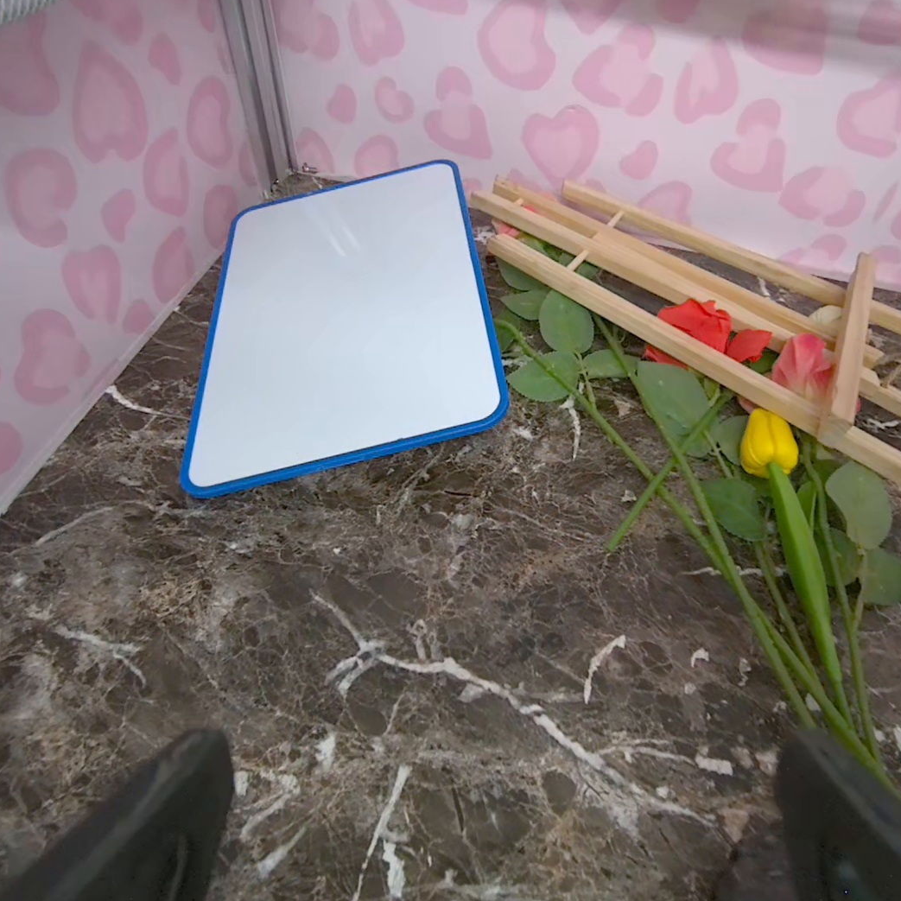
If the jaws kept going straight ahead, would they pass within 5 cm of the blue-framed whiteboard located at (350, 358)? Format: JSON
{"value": false}
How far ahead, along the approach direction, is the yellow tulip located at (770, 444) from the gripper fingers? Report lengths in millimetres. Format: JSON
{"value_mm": 272}
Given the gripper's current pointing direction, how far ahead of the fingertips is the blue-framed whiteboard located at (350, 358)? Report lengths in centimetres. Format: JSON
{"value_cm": 31.7}
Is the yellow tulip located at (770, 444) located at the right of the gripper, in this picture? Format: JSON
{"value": true}
